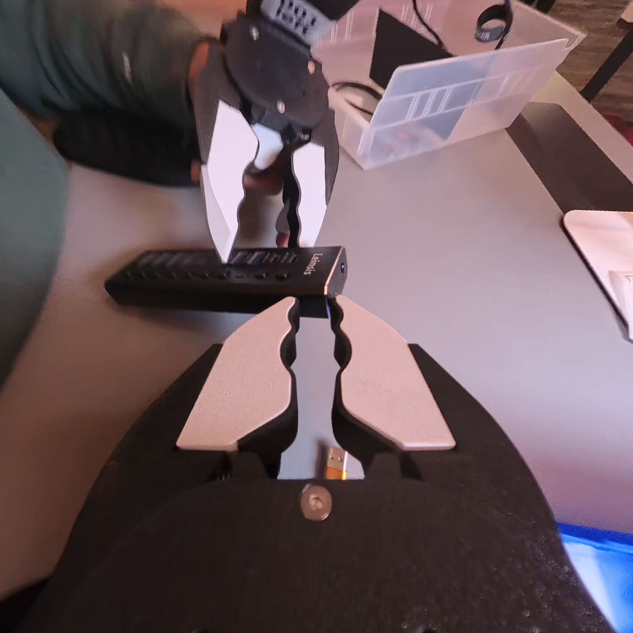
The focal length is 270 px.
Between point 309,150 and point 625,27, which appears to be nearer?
point 309,150

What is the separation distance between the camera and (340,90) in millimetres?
400

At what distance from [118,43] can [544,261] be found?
0.449 m

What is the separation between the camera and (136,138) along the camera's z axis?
0.284 metres

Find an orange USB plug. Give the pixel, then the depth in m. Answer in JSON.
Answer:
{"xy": [337, 462], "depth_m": 0.170}

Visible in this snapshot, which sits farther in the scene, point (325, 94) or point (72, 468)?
point (325, 94)

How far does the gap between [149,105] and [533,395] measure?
43.1cm

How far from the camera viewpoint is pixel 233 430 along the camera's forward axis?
6.6cm

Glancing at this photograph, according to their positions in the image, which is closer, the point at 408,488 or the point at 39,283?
the point at 408,488

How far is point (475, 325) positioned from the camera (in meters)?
0.237

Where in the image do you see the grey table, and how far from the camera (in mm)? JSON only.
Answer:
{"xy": [445, 274], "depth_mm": 261}

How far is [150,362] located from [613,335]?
0.400 metres

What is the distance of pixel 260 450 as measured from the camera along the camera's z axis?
2.73 inches

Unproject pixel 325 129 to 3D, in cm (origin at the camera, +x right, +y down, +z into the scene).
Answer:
(0.7, -13.8, 19.5)

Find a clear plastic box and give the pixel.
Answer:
[462, 92]

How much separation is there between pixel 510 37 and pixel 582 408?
18.66 inches

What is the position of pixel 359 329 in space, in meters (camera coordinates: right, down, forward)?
(0.017, 0.005, 0.102)

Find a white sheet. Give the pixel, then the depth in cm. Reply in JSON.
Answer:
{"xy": [609, 246], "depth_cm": 29.2}

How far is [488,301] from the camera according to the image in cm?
25.0

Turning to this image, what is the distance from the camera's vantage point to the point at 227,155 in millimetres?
162

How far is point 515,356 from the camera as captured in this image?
226 mm
